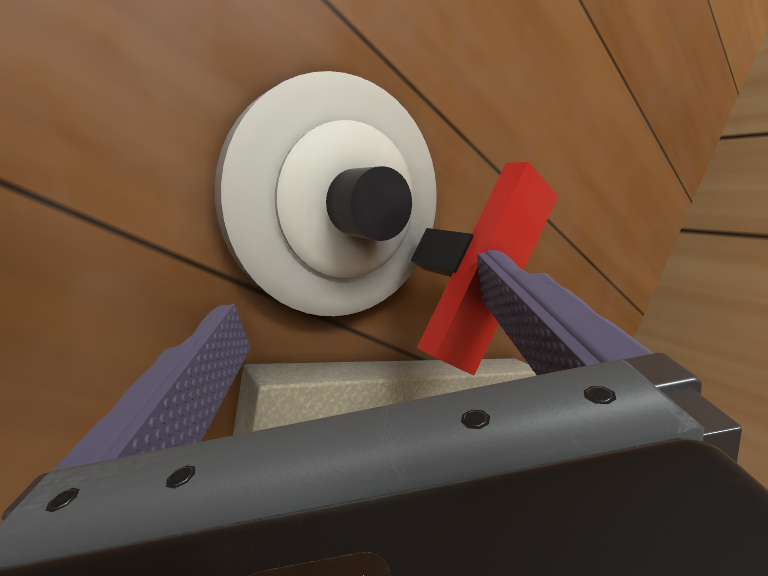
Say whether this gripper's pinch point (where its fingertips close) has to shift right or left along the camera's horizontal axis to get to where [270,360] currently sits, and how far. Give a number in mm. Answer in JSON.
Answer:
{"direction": "left", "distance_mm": 50}

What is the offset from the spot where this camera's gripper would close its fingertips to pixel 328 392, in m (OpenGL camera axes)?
(-0.017, -0.046, -0.018)

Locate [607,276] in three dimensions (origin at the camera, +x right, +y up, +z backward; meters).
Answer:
(0.214, 0.011, -0.386)

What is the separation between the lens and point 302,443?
7.0 cm

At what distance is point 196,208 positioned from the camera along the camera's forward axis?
181 mm

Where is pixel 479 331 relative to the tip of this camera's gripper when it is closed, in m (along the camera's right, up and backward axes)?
(0.056, -0.014, -0.006)

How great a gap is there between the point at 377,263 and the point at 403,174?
4.8 cm

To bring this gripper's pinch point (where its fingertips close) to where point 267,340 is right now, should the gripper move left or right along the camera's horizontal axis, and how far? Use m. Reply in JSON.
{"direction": "left", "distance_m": 0.051}

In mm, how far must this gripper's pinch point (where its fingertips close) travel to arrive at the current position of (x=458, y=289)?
46

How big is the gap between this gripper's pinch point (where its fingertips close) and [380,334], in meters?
0.07

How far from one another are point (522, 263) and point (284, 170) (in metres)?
0.12

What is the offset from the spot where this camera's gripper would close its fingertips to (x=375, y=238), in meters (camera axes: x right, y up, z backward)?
(0.007, 0.028, 0.007)

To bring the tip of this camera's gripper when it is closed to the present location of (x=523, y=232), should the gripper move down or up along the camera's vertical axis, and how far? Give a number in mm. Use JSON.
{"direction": "up", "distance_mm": 33}

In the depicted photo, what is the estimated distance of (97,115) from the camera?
0.16 m

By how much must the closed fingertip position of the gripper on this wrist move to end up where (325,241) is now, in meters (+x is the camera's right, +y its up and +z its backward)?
(-0.017, 0.029, -0.006)

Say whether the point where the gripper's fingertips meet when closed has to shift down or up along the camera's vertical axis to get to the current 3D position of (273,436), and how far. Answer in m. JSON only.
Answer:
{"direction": "down", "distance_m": 0.020}

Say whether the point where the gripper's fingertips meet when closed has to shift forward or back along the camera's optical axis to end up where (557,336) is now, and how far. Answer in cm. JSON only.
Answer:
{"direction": "back", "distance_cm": 8.0}

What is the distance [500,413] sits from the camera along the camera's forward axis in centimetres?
6.7

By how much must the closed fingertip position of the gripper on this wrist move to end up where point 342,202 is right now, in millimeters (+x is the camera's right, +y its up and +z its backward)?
(-7, 44, 12)

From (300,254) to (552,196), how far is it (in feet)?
0.42
